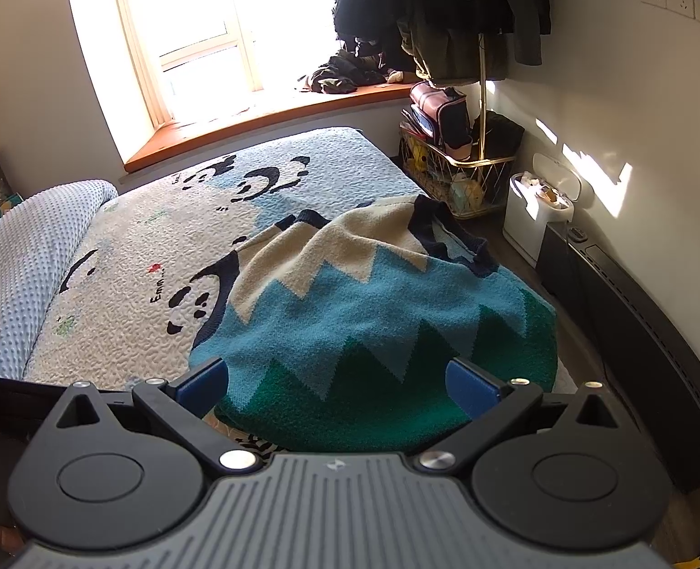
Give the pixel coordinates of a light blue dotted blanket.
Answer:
[28,258]

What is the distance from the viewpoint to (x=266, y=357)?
354 millimetres

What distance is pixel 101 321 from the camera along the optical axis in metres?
0.539

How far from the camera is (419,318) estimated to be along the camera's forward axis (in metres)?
0.375

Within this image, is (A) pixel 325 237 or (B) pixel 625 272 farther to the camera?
(B) pixel 625 272

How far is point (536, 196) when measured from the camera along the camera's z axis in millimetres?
1011

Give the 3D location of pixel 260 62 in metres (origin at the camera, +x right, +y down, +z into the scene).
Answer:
(-0.607, -1.536, 1.930)

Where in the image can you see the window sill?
(344, 100)

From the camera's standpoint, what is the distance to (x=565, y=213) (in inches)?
37.18

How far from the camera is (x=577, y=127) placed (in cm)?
82.4

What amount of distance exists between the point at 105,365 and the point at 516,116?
4.890 ft

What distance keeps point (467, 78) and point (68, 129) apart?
1.815 meters

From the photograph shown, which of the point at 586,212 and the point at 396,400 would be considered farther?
the point at 586,212

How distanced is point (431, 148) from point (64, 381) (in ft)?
4.605

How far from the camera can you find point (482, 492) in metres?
0.047

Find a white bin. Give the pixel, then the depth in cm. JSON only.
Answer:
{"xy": [540, 213], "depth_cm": 99.4}

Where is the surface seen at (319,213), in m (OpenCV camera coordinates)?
(-0.059, -0.139, 0.656)

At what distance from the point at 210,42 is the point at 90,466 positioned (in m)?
2.544

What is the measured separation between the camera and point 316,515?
0.044 meters

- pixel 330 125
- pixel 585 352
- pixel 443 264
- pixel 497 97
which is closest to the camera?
pixel 443 264
